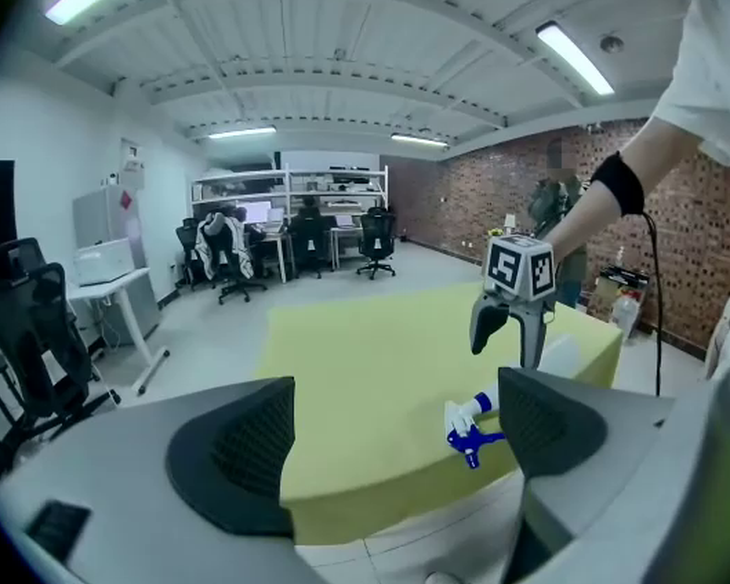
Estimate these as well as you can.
[INFO] closest to lens, the point at (x=305, y=443) or the point at (x=478, y=231): the point at (x=305, y=443)
[INFO] the point at (x=287, y=217) → the point at (x=526, y=228) length: 3.98 m
[INFO] the point at (x=287, y=217)/the point at (x=211, y=234) closer to camera: the point at (x=211, y=234)
